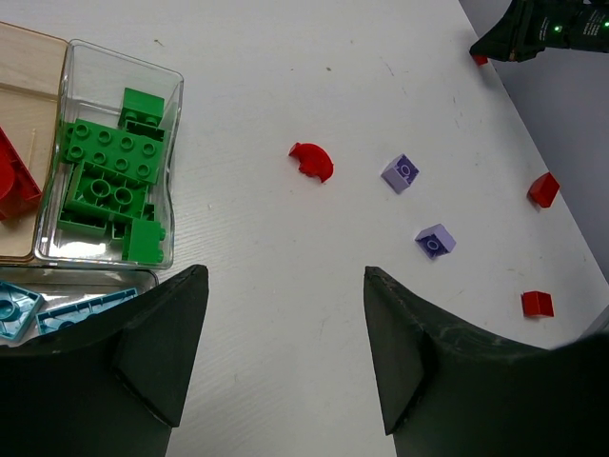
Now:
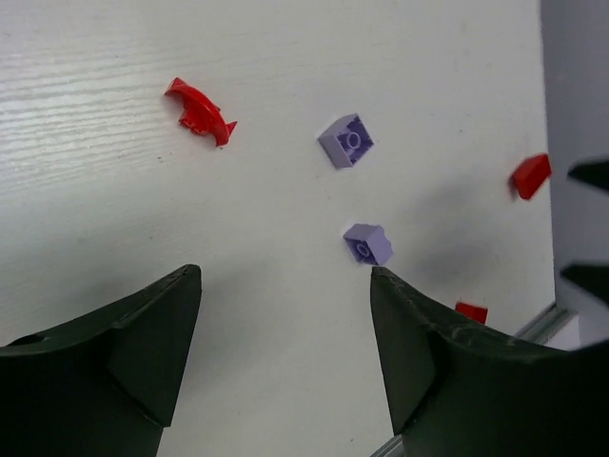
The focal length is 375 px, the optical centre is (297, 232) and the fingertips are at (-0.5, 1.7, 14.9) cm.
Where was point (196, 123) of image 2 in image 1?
[310, 168]
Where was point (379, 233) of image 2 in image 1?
[441, 229]
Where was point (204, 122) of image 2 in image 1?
[316, 165]
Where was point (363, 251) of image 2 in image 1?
[433, 246]
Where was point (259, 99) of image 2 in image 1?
[340, 154]
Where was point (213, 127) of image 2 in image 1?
[323, 166]
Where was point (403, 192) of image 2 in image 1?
[449, 206]
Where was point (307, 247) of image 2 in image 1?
[392, 248]
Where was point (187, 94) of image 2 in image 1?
[306, 148]
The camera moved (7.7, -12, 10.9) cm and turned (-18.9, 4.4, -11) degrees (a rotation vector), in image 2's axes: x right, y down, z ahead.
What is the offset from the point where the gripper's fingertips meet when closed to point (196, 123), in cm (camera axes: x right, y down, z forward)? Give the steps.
In image 1: (310, 168)
Lens distortion: small
With the camera's turn undone = (310, 168) rotated by (18.9, -4.4, 11) degrees = (307, 30)
Shift in x = 307 - 196 = 111 px
Pixels from centre = 307 - 297 = 10 px
Depth = (focal length * move right - pixels from centre * move ahead) / shift = (375 * 7.7 - 10 * 10.9) / 111 = (2887.5 - 109) / 111 = 2778.5 / 111 = 25.0 cm
Right of the camera = (x - centre x) * depth / focal length = (196 - 297) * 25.0 / 375 = -6.7 cm
Down from the camera = (y - centre y) * depth / focal length = (123 - 232) * 25.0 / 375 = -7.3 cm
From the fingertips = (right, down, depth) - fingertips = (-6.7, -7.3, 25.0) - (-0.5, 1.7, 14.9) = (-6.2, -9.0, 10.1) cm
Between the fingers? no
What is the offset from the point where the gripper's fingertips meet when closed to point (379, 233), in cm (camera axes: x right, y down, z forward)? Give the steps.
In image 1: (441, 229)
Lens distortion: small
With the camera's turn undone = (441, 229) rotated by (18.9, -4.4, 11) degrees = (425, 129)
Shift in y = 129 - 233 = -104 px
Pixels from centre = 129 - 232 = -103 px
Depth = (focal length * move down - pixels from centre * move ahead) / shift = (375 * (-12) - (-103) * 10.9) / (-104) = (-4500 - (-1122.7)) / (-104) = -3377.3 / (-104) = 32.5 cm
Right of the camera = (x - centre x) * depth / focal length = (379 - 297) * 32.5 / 375 = 7.1 cm
Down from the camera = (y - centre y) * depth / focal length = (233 - 232) * 32.5 / 375 = 0.1 cm
From the fingertips = (right, down, depth) - fingertips = (7.1, 0.1, 32.5) - (-0.5, 1.7, 14.9) = (7.6, -1.6, 17.6) cm
Between the fingers? no
